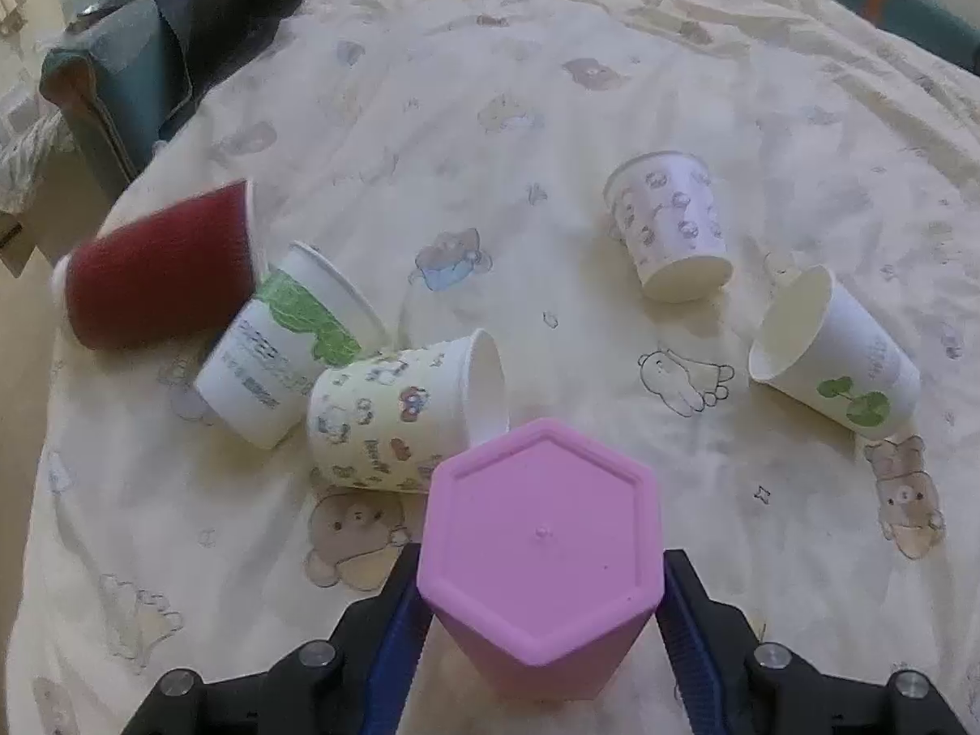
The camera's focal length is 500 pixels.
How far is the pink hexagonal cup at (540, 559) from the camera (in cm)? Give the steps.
Actual span ≈ 4.2 cm
Endpoints: (422, 543), (662, 576)
Apparent span = √((662 - 422)² + (576 - 543)²) = 242 px
Depth = focal length × actual span / apparent span = 500 × 4.2 / 242 = 8.7 cm
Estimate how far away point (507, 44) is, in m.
0.44
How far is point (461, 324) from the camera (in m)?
0.26
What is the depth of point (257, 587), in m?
0.19
